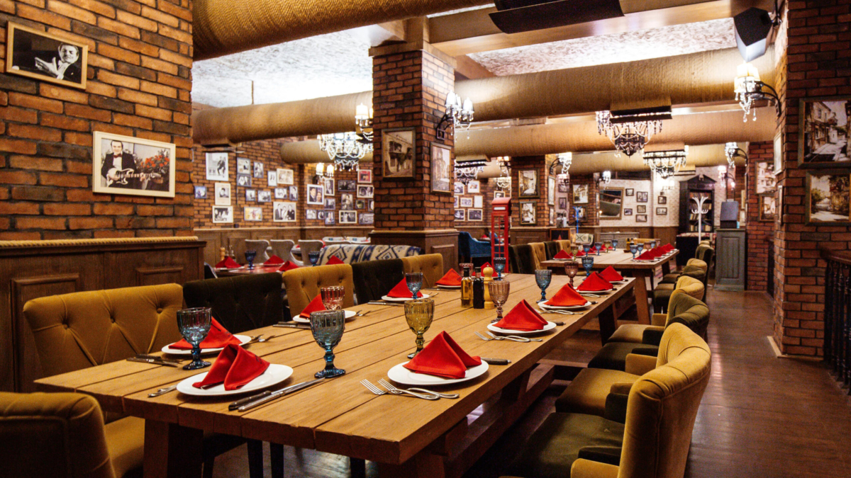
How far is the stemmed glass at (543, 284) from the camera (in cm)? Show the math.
Edge pixels: (543, 269), (544, 300)
True size ≈ 15.9 cm
Apparent size = sqrt((544 - 543)^2 + (300 - 269)^2) = 31 px
Focal length ≈ 530 px
Depth = focal length * true size / apparent size = 530 * 15.9 / 31 = 271.8 cm
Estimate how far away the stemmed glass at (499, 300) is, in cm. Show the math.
Edge pixels: (498, 279), (498, 321)
True size ≈ 16.8 cm
Apparent size = 321 - 279 = 42 px
Depth = focal length * true size / apparent size = 530 * 16.8 / 42 = 212.0 cm
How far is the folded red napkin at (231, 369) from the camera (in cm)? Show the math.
Edge pixels: (193, 385), (269, 362)
True size ≈ 19.8 cm
Apparent size = sqrt((269 - 193)^2 + (385 - 362)^2) = 79 px
Depth = focal length * true size / apparent size = 530 * 19.8 / 79 = 132.8 cm
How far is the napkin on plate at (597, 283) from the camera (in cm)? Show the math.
Edge pixels: (577, 287), (613, 286)
True size ≈ 19.9 cm
Apparent size = sqrt((613 - 577)^2 + (287 - 286)^2) = 36 px
Depth = focal length * true size / apparent size = 530 * 19.9 / 36 = 293.0 cm
